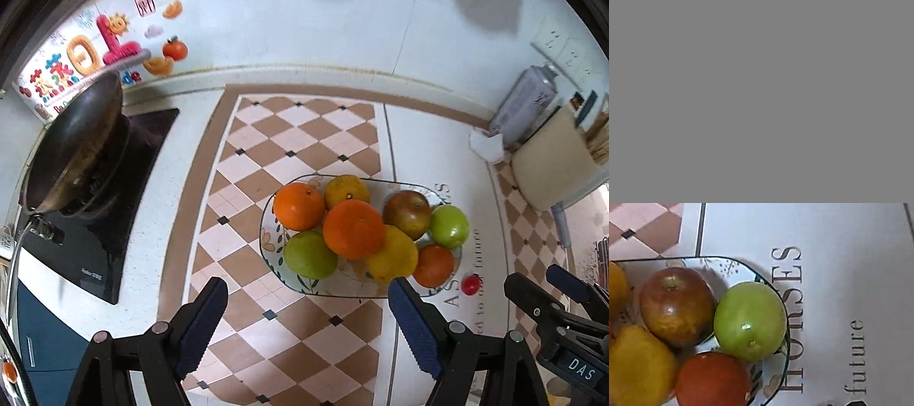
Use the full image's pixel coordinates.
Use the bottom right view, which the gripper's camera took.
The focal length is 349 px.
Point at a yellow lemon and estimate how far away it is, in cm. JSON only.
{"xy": [638, 367], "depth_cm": 24.2}
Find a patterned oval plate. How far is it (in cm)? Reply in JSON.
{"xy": [763, 395], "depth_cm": 25.8}
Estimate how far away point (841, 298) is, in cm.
30.3
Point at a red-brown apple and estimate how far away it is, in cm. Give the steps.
Pixel: (677, 306)
Edges: (655, 272), (700, 342)
Apparent span = √((700 − 655)² + (342 − 272)²) = 83 px
Real span ≈ 6.6 cm
Depth = focal length × real span / apparent span = 349 × 6.6 / 83 = 27.8 cm
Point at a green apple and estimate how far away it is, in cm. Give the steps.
Pixel: (751, 319)
Edges: (750, 282), (750, 362)
Apparent span = 362 − 282 = 80 px
Real span ≈ 5.8 cm
Depth = focal length × real span / apparent span = 349 × 5.8 / 80 = 25.3 cm
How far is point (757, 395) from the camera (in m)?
0.262
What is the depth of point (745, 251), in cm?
34.0
